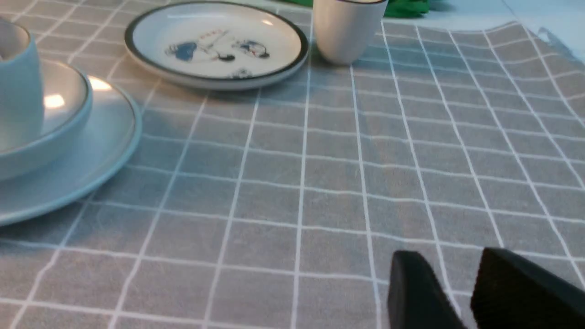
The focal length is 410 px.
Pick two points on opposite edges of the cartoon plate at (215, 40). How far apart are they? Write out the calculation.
Physical size ≈ 18.6 cm
Edge pixels: (126, 45), (308, 45)
Apparent size = 308 - 126 = 182 px
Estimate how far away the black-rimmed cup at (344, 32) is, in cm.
44.3
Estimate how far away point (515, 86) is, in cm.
48.4
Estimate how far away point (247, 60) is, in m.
0.45
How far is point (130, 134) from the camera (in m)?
0.32
